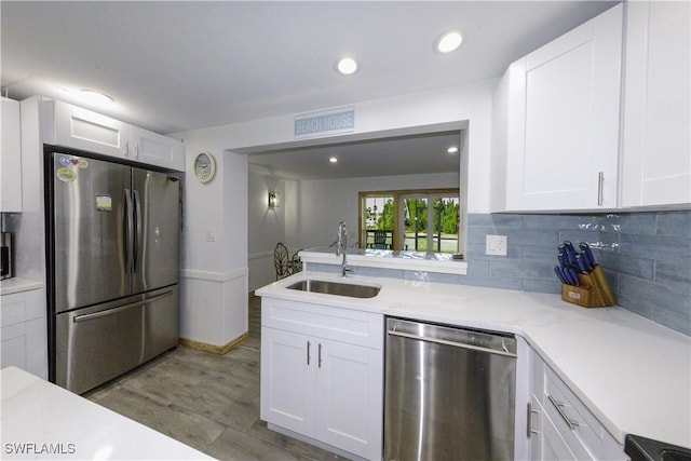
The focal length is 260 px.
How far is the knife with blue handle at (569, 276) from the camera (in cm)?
145.9
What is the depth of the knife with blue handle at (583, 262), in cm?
142.5
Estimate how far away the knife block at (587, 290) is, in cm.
137.2
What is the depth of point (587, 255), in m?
1.43
